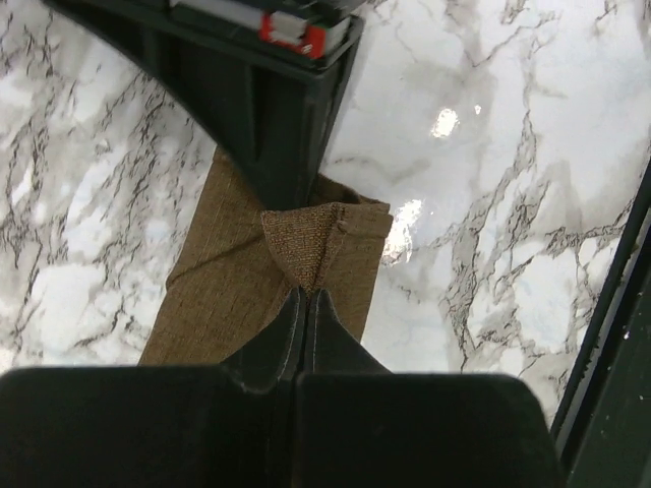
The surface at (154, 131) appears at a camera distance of 194 mm.
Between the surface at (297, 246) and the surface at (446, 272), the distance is 106 mm.
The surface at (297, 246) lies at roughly 139 mm from the camera.
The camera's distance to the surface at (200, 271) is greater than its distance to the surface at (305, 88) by 51 mm.
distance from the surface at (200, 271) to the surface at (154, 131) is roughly 74 mm
